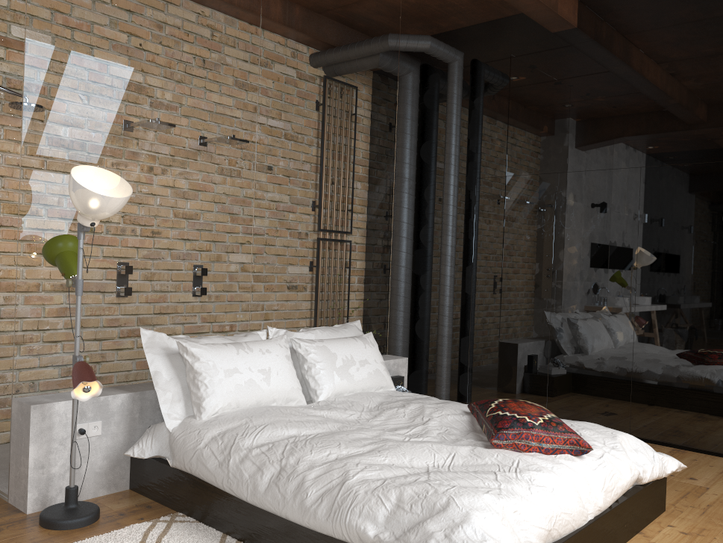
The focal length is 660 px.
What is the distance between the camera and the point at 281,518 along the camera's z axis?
2631 mm

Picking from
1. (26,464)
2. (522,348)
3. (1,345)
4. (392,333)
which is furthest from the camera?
(392,333)

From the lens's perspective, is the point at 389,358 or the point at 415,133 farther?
the point at 415,133

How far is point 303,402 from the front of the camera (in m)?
3.71

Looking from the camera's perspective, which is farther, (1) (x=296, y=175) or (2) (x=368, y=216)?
(2) (x=368, y=216)

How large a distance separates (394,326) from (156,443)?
10.2ft

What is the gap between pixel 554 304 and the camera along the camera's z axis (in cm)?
529

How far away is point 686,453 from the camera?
448cm

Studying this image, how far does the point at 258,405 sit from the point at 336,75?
2486 mm

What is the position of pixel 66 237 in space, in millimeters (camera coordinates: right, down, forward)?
(-1380, -157, 3106)

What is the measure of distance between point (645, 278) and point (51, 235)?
12.9 feet

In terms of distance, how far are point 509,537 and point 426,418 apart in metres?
1.28

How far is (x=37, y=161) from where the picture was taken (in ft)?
10.5

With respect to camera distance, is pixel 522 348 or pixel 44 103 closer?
pixel 44 103

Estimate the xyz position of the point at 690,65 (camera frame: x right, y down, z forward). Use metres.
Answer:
(2.33, -1.46, 4.66)

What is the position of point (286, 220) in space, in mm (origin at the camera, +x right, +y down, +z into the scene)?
(-501, -337, 4408)

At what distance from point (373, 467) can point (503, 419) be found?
29.0 inches

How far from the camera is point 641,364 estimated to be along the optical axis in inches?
190

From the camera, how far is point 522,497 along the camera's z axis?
240 cm

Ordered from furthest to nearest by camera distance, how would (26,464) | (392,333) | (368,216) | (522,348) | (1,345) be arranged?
(392,333), (522,348), (368,216), (1,345), (26,464)

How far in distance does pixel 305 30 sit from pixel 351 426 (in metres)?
2.69

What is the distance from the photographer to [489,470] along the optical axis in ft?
8.67

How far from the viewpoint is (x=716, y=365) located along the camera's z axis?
450cm
